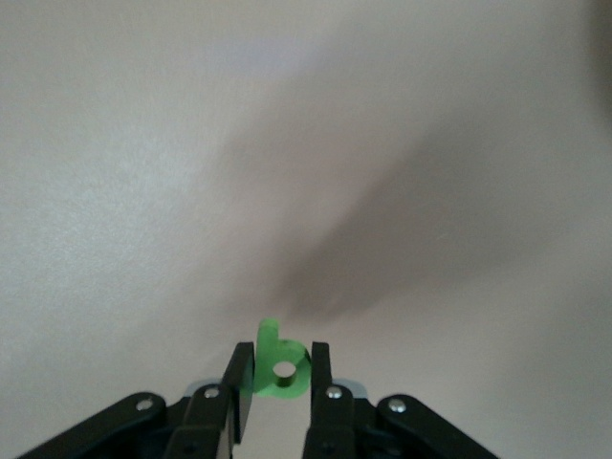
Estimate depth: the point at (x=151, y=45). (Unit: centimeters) 17.3cm or so.
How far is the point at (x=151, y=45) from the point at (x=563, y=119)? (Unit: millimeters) Approximately 216mm.
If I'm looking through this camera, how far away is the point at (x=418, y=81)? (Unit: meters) Around 0.188m.
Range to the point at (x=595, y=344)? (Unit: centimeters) Looks like 23.1cm.
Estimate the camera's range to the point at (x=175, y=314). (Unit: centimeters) Estimated at 20.0cm.
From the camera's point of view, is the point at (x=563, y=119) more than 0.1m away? Yes.
